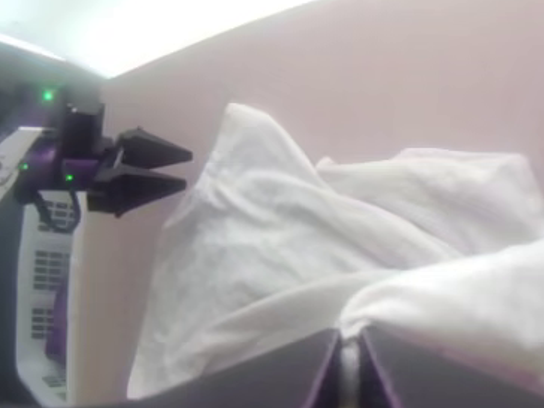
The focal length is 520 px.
Point (375, 17) — depth? (Unit: cm) Tell me briefly.
Answer:
Estimated at 47.4 cm.
Let me know the depth of point (171, 220). (Unit: cm) Tell me briefly.
Answer:
Maybe 67.2 cm.
How far off is point (235, 73) from point (478, 180)? (Unit: cm) Tell me briefly.
Answer:
Estimated: 35.4 cm.
I want the one farther from the camera, point (523, 201) or point (235, 73). Tell me briefly.
Answer:
It's point (235, 73).
Point (195, 304) nearer to the lens than point (384, 160)?
Answer:
no
Range to point (478, 180)? (Unit: cm) Tell me briefly.
Answer:
The depth is 37.4 cm.
Any idea how far point (195, 304) is from point (171, 220)? (Unit: cm) Tell me briefly.
Answer:
Just about 12.0 cm.
